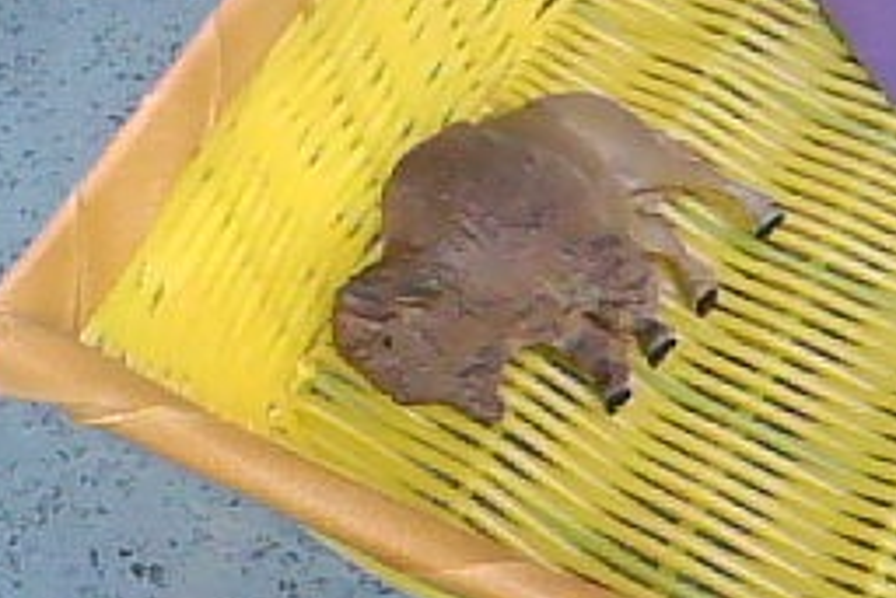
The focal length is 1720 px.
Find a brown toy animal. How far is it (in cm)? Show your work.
Position in the image: (526, 218)
Edges: (401, 161), (660, 357)
Span in pixels = √((660 - 401)² + (357 - 161)²) = 325 px
Actual span ≈ 6.0 cm
Distance = focal length · actual span / span in pixels = 1720 · 6.0 / 325 = 31.8 cm
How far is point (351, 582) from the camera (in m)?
0.318
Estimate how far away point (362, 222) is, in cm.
33.0
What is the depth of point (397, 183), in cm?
32.2
